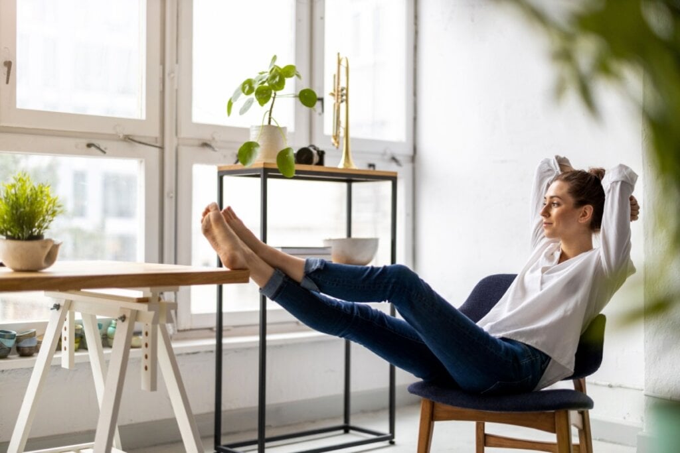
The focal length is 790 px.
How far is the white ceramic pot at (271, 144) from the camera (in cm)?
288.9
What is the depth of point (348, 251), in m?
2.97
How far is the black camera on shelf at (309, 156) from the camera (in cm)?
299.4
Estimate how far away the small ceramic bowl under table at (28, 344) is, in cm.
272.5
